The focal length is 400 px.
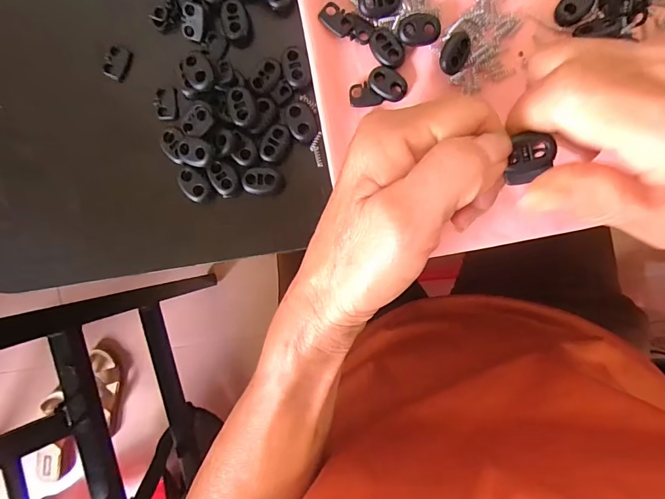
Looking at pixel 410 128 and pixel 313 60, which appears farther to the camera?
pixel 313 60

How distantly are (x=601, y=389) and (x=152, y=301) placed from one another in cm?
66.2

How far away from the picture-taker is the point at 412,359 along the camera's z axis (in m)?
0.306

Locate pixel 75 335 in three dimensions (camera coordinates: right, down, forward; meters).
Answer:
(-0.312, 0.106, 0.517)

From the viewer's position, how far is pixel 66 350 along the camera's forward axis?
505mm

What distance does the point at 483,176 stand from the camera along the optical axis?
13.3 cm

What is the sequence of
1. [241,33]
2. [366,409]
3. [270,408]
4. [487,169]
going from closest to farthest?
[487,169] → [270,408] → [241,33] → [366,409]

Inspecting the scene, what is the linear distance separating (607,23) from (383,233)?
17.0 centimetres

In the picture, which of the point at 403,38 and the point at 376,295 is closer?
the point at 376,295

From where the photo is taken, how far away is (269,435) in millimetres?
197

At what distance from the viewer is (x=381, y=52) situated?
0.211 meters

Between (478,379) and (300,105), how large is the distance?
8.25 inches

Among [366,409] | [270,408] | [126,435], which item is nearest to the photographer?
[270,408]

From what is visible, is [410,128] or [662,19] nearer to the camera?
[410,128]

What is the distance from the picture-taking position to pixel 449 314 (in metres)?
0.336

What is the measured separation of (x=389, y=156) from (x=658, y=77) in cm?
8.8

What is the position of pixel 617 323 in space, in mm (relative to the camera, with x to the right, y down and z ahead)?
(292, 76, 389)

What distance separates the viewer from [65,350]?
50.6 centimetres

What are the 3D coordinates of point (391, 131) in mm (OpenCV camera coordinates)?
(22, -42, 142)

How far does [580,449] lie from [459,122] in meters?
0.170

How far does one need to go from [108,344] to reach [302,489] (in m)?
0.975

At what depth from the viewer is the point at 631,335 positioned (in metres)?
0.379

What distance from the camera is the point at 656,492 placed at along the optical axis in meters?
0.159
